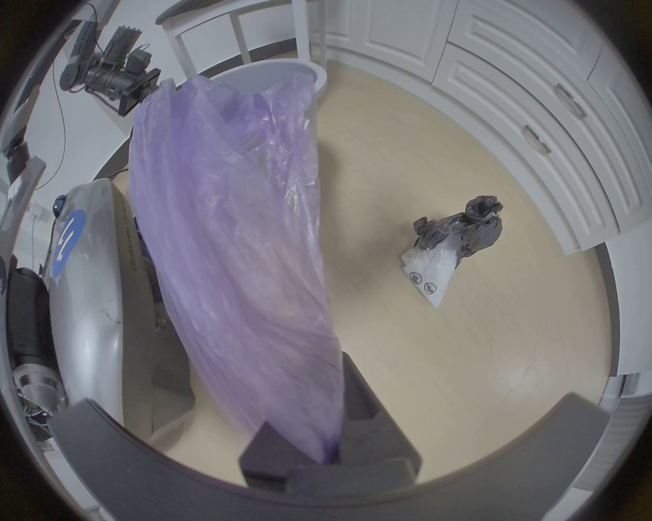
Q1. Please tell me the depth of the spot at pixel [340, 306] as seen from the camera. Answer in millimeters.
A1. Looks like 301 millimeters.

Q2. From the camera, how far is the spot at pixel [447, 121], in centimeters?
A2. It's about 45.2 centimeters away.

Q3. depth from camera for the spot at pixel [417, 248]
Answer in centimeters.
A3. Around 27.7 centimeters.

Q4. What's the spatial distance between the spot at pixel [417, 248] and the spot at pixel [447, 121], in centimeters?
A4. Approximately 59.3 centimeters.

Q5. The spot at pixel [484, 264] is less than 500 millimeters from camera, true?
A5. yes

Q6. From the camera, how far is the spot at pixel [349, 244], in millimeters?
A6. It's 333 millimeters away.

